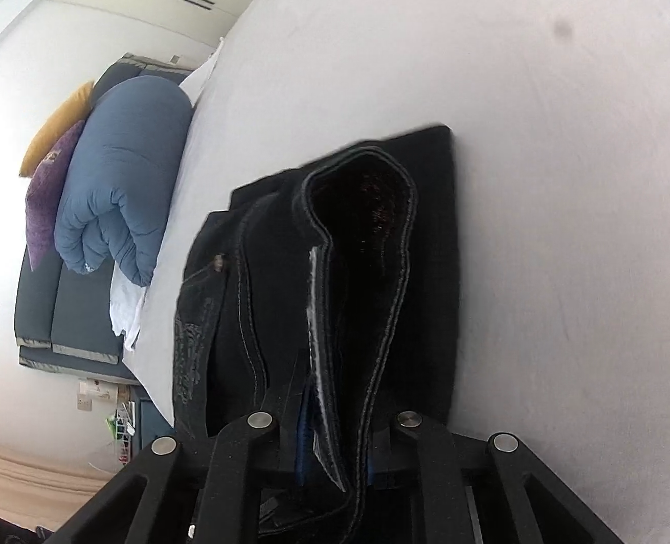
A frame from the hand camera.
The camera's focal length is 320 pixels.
What is the depth value of pixel (129, 57) in cm? Just the number.
167.8

Find the distance between pixel (141, 120) and the camera. Answer in cm. Just the number.
76.6

Let me know the depth of pixel (203, 191). Answer in cm. Just the number.
49.8

Give me the range from the camera to pixel (270, 427). Answer in cm. Just the number.
7.5

How much distance lies between pixel (230, 439) and pixel (203, 191), point to point in cm? Just the number.
50.6

How far does the camera sit from pixel (483, 466) in cm? Just the number.
6.3

Depth to pixel (102, 426), please. Answer in cm. Just the number.
145.3

